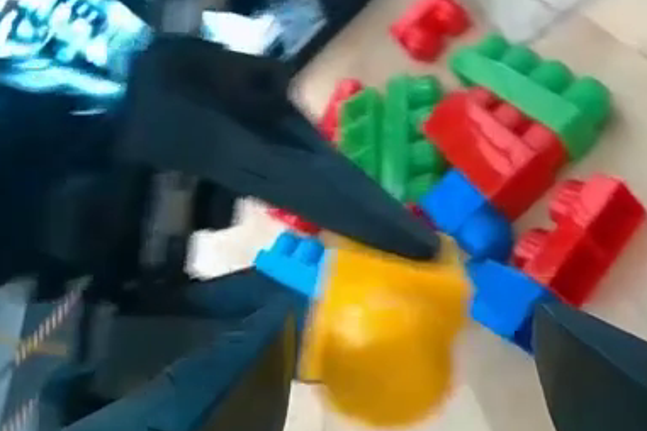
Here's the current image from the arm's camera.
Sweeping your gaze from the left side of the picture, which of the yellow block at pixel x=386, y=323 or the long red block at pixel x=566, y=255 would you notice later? the long red block
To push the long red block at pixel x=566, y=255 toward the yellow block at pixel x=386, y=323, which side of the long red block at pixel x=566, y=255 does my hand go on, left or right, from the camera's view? right
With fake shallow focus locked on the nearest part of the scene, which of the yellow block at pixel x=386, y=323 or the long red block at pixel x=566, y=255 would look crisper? the yellow block
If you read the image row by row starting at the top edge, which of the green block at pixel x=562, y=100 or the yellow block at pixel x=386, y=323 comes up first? the green block
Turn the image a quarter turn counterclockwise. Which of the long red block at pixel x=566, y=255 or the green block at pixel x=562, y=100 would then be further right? the long red block
